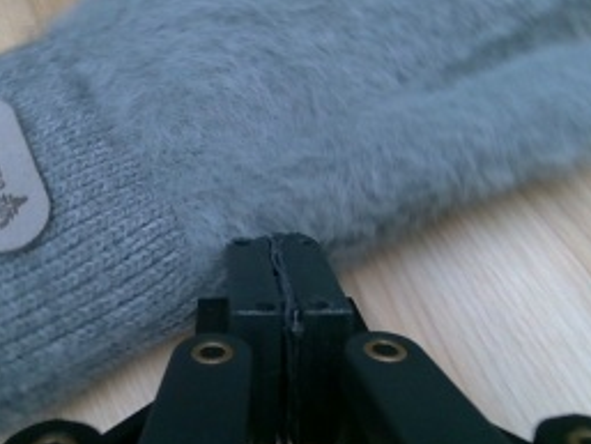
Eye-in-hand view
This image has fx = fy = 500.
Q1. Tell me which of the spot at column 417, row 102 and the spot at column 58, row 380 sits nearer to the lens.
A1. spot at column 58, row 380

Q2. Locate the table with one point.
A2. column 546, row 279

